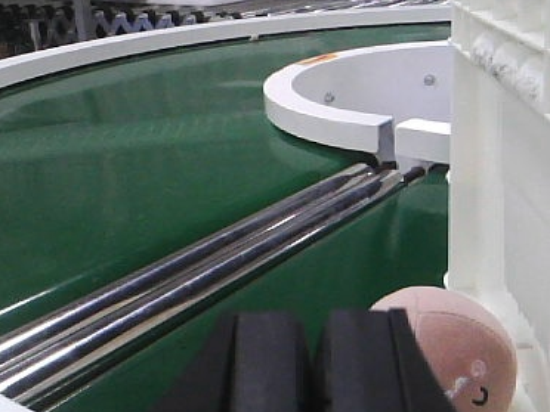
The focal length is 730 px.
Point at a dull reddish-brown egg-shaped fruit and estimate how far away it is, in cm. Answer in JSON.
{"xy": [454, 349], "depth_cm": 32.1}
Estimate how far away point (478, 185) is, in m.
0.444
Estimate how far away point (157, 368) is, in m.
0.456
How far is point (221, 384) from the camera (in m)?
0.094
